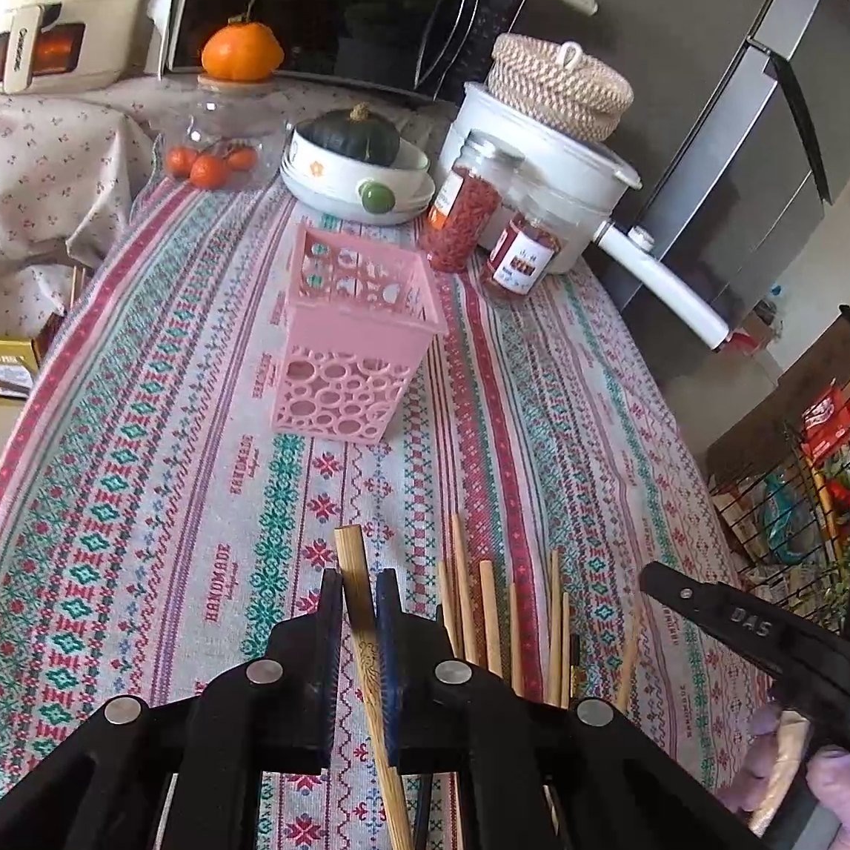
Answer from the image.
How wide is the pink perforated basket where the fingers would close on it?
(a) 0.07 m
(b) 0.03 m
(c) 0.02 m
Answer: a
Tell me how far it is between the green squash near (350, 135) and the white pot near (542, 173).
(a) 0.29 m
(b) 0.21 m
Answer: b
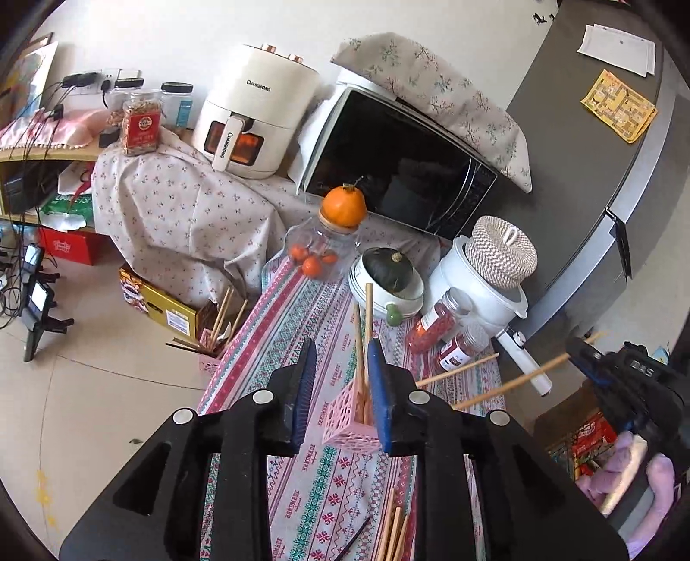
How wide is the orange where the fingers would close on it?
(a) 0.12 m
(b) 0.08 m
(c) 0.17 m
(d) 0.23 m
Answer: b
